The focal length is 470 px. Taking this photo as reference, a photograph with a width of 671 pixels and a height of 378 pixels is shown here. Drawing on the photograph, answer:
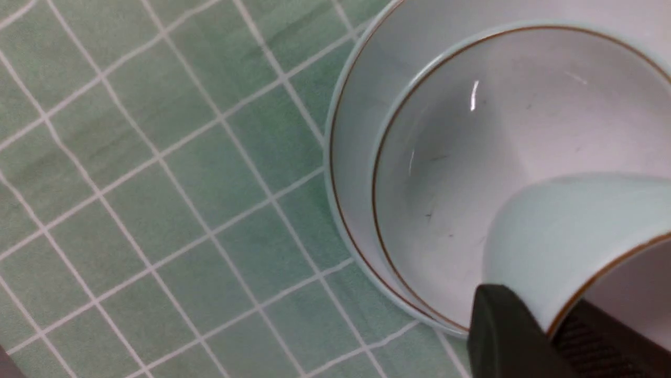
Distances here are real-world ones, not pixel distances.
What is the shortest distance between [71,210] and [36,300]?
0.193 ft

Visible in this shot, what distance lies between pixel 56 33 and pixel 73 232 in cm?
10.3

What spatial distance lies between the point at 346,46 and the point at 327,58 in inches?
0.42

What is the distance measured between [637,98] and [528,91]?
4.2 centimetres

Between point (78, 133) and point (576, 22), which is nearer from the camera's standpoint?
point (576, 22)

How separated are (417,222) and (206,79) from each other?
0.126 meters

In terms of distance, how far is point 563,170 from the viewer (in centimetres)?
22.1

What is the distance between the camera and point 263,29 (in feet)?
0.758

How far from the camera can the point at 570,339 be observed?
0.104 m

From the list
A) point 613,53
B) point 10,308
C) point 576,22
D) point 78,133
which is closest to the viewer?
point 613,53

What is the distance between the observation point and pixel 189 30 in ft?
0.766

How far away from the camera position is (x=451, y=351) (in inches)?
10.14

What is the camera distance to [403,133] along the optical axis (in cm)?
19.7

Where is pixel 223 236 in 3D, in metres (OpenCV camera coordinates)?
(-0.065, 0.021, 0.253)

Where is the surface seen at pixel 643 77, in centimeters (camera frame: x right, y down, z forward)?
(11.5, -4.6, 18.4)

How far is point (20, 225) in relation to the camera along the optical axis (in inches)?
10.26

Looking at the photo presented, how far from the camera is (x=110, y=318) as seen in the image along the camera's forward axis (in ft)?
0.881

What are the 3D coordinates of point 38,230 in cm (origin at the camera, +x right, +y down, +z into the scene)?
(-16.7, 1.8, 26.0)

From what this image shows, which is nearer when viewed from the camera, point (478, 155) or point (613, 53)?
point (613, 53)

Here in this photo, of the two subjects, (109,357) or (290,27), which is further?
(109,357)

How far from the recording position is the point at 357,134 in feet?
0.737

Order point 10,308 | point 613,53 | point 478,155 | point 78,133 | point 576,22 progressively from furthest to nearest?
point 10,308
point 78,133
point 478,155
point 576,22
point 613,53

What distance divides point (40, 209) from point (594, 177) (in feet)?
0.919
